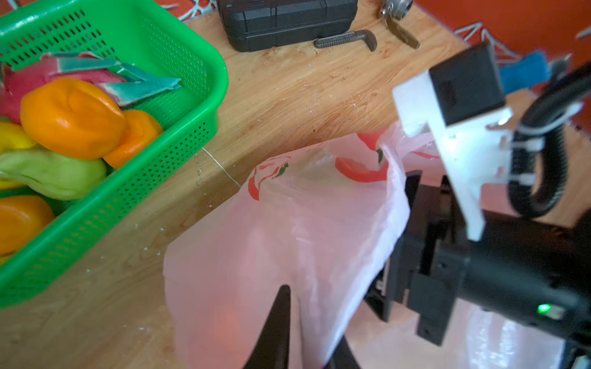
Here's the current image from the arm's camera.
- Range to the green fruit? No need to be exact. Answer in a sentence.
- The green fruit sits about 231 mm away.
- To get my fingers lined up with the green fruit, which way and how far do I move sideways? No need to be exact. Answer in a sentence.
- My estimate is 264 mm to the left.
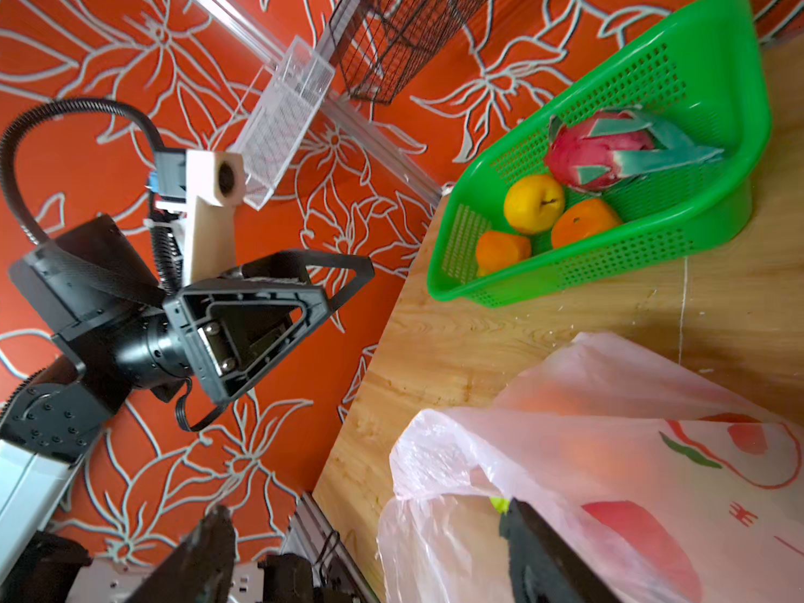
- Range to the pink plastic bag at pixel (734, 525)? No need to be exact. Answer in a sentence.
- The pink plastic bag sits about 175 mm away.
- To get my fingers lined up with the pink plastic bag, which way and how far do I move sideways? No need to be exact. Answer in a sentence.
- My estimate is 177 mm to the right.
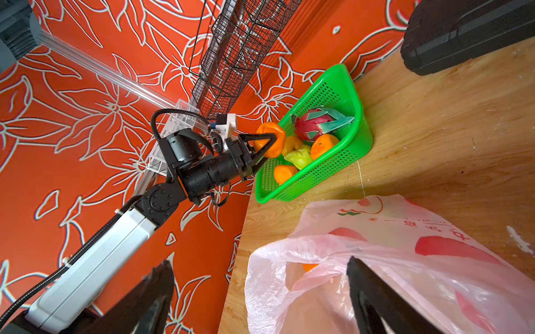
- Range to the orange fruit at pixel (326, 142)? No need to be exact. Answer in a sentence.
- The orange fruit at pixel (326, 142) sits about 460 mm away.
- To get my fingers lined up with the orange fruit at pixel (326, 142), which way and how far do I move sideways? No need to be exact. Answer in a sentence.
- My estimate is 164 mm to the right.
